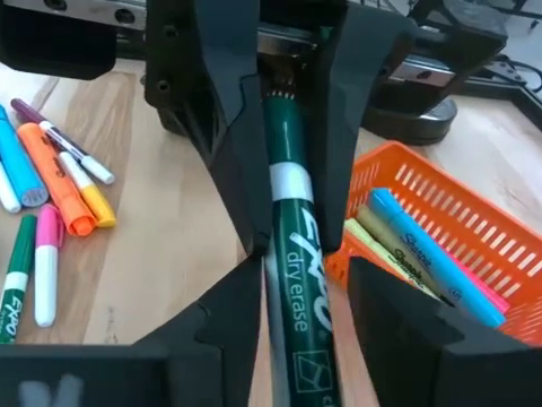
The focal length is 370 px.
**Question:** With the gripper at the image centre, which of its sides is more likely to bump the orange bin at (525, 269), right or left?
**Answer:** right

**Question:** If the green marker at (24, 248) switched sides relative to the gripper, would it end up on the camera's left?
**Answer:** no

